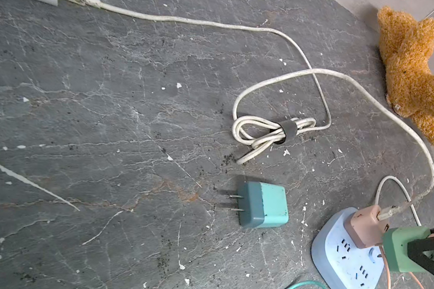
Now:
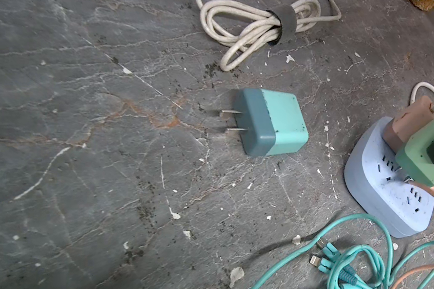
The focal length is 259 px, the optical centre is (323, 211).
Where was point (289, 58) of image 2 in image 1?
[286, 152]
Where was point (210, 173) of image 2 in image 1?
[212, 237]
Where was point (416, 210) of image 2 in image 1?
[362, 284]
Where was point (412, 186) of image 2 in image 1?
[361, 265]
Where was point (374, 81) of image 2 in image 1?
[349, 173]
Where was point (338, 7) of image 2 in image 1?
[331, 114]
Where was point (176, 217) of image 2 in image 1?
[182, 268]
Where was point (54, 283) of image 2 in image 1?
out of view
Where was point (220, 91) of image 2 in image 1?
[230, 176]
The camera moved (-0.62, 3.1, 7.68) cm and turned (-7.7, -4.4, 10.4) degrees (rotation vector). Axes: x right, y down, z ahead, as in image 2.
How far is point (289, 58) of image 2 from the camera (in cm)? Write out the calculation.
Match in image 1: (286, 152)
Lens distortion: small, but non-square pixels can throw off triangulation
Depth by eye ≈ 25.3 cm
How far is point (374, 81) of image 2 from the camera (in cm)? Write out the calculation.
Match in image 1: (349, 173)
Lens distortion: small, but non-square pixels can throw off triangulation
Depth by eye ≈ 32.7 cm
